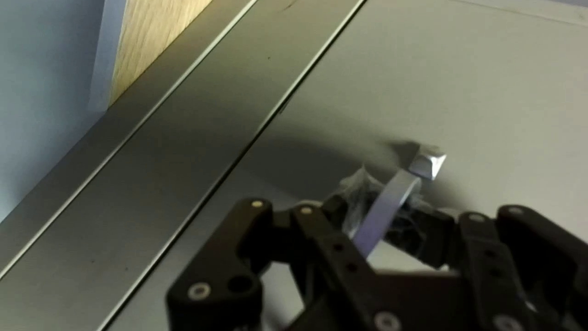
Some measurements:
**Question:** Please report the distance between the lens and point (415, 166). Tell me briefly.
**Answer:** The distance from the camera to point (415, 166) is 17.1cm.

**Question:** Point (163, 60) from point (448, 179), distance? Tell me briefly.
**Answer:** The Euclidean distance from point (163, 60) to point (448, 179) measures 22.6cm.

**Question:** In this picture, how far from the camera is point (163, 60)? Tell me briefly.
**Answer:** The picture puts point (163, 60) at a depth of 26.7cm.

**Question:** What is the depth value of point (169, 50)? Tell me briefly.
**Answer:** The estimated depth of point (169, 50) from the camera is 27.1cm.

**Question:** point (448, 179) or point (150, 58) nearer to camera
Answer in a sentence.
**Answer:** Point (448, 179) and point (150, 58) differ in depth, and the closer of them is point (448, 179).

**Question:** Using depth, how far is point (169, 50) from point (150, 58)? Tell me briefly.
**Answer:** The distance of point (169, 50) from point (150, 58) is about 1.7cm.

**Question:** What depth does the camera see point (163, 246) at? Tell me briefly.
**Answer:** Measured from the camera, point (163, 246) is 19.8cm away.

